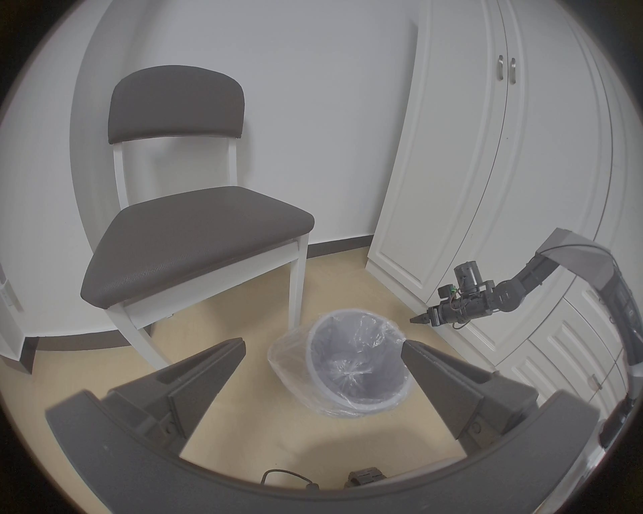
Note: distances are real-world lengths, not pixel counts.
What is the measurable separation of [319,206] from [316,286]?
1.336 ft

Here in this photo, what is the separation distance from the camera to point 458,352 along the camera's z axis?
0.565 metres

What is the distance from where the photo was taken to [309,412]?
0.373 m

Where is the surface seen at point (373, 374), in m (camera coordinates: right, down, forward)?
(0.133, 0.299, 0.385)

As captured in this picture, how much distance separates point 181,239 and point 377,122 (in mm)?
1001

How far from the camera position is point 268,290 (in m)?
0.747

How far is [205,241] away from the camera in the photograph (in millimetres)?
203

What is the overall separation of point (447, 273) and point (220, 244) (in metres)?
0.731

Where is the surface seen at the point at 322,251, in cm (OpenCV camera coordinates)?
(-0.1, -4.1, 104.8)

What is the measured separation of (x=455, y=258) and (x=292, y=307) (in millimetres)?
596

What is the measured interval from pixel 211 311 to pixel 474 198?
3.420 ft

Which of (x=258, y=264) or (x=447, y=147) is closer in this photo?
(x=258, y=264)

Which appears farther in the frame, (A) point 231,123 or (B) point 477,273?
(A) point 231,123

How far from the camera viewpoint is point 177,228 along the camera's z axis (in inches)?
8.63

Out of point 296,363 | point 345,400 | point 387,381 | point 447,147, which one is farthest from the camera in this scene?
point 447,147

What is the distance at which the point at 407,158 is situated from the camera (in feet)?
2.039

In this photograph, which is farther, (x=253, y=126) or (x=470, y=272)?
(x=253, y=126)

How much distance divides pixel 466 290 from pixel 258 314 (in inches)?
26.29

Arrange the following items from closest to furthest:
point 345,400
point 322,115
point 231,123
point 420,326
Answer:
point 345,400
point 231,123
point 322,115
point 420,326

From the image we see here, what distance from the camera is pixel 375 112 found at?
0.700 meters

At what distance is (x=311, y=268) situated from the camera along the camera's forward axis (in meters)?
0.941

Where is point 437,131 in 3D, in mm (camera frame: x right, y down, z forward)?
(431, -480, 480)

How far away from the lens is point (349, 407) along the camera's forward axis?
8.94 inches
